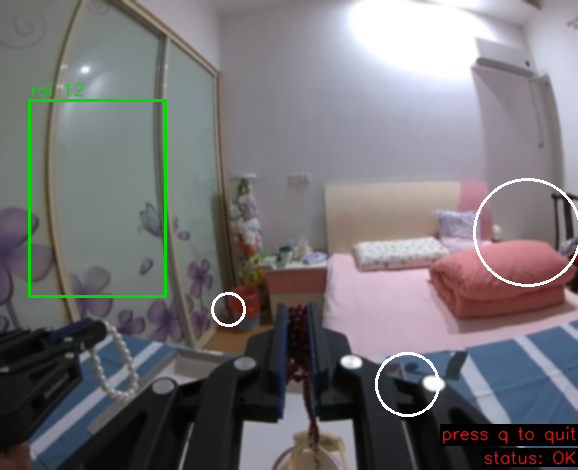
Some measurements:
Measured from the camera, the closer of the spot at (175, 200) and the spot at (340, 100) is the spot at (175, 200).
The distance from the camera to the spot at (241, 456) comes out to 0.6 ft.
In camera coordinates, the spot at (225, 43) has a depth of 6.9 ft.
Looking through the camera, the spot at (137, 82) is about 3.8 ft away.
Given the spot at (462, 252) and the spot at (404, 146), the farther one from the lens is the spot at (404, 146).
